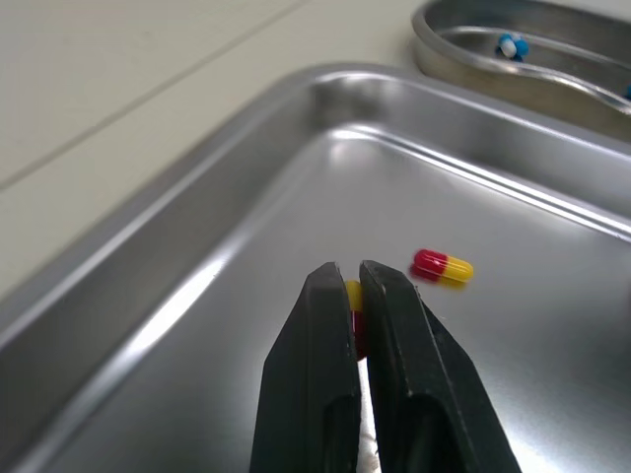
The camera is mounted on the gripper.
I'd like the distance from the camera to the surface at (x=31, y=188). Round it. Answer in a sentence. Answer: The distance between the lens and the surface at (x=31, y=188) is 14 centimeters.
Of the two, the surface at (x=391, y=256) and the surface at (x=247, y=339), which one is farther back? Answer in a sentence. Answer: Of the surface at (x=391, y=256) and the surface at (x=247, y=339), the camera is farther from the surface at (x=391, y=256).
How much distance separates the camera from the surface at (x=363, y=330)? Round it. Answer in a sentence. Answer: Measured from the camera, the surface at (x=363, y=330) is 9 centimeters away.
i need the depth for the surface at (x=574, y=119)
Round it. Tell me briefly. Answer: The surface at (x=574, y=119) is at a depth of 18 centimeters.
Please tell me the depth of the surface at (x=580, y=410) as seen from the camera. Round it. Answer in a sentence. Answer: The distance between the lens and the surface at (x=580, y=410) is 11 centimeters.
